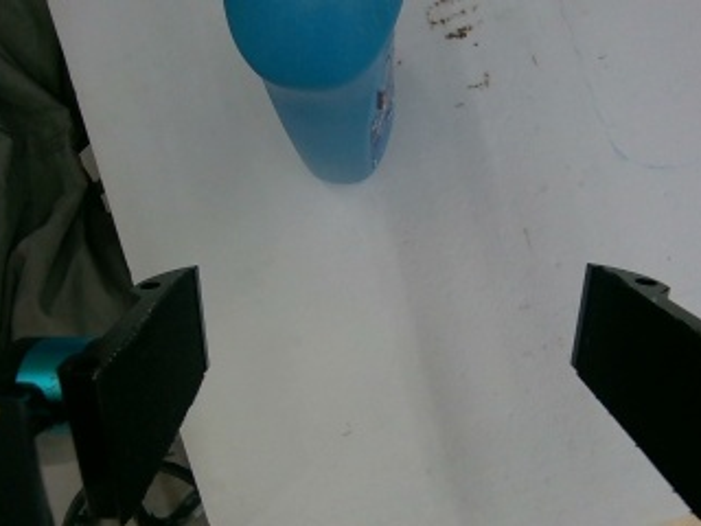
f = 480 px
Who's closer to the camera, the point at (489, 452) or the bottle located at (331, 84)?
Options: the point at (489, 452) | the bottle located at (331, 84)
the bottle located at (331, 84)
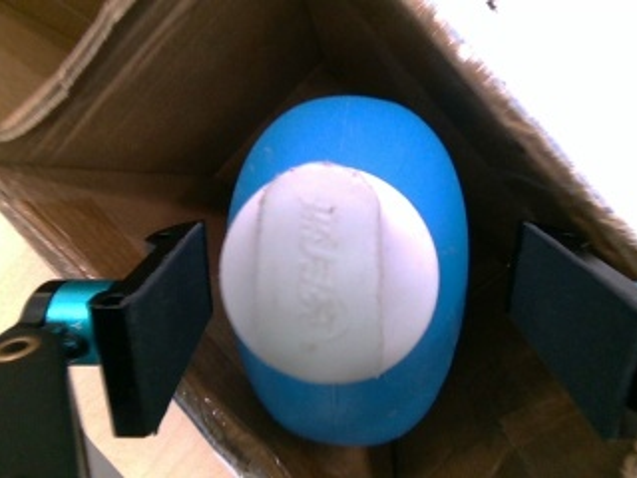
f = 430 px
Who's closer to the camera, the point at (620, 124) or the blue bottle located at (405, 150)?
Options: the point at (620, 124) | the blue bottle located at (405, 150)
the blue bottle located at (405, 150)
